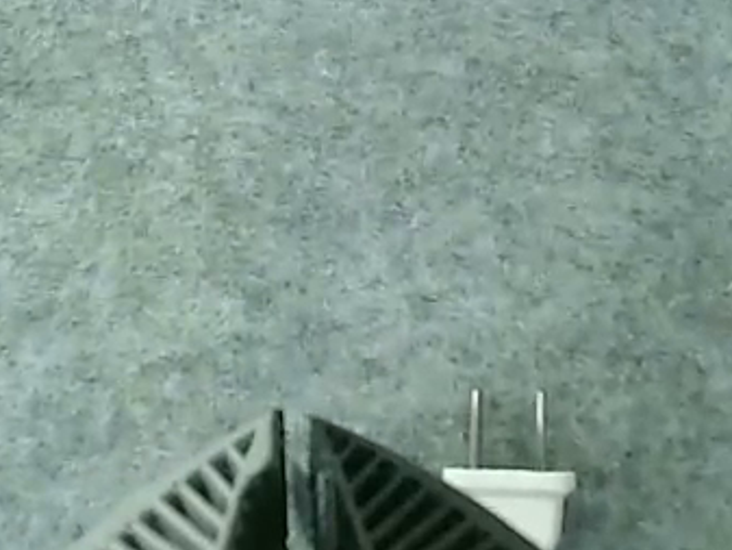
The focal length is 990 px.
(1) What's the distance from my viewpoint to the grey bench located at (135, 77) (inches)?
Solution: around 8.6 inches
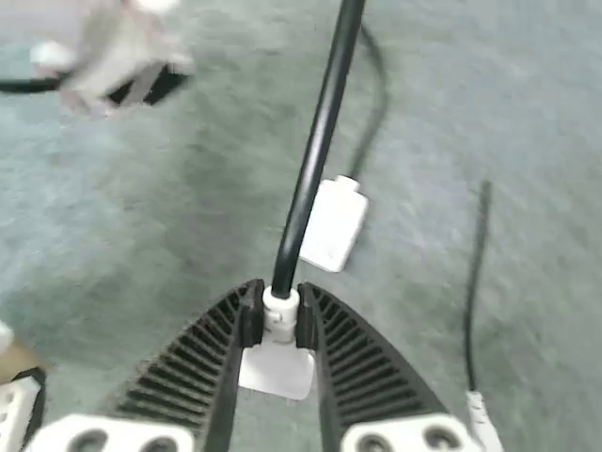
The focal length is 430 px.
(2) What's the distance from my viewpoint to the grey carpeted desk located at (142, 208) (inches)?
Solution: around 10.9 inches
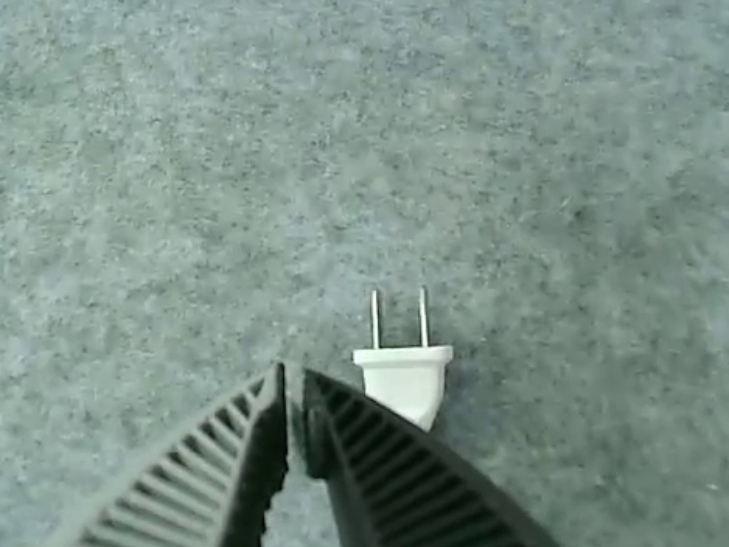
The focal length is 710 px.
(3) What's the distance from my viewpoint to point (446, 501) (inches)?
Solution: around 3.7 inches
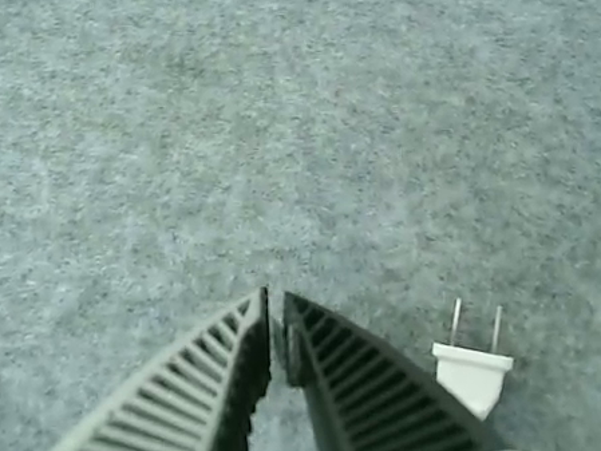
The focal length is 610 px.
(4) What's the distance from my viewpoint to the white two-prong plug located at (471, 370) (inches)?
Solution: around 6.8 inches
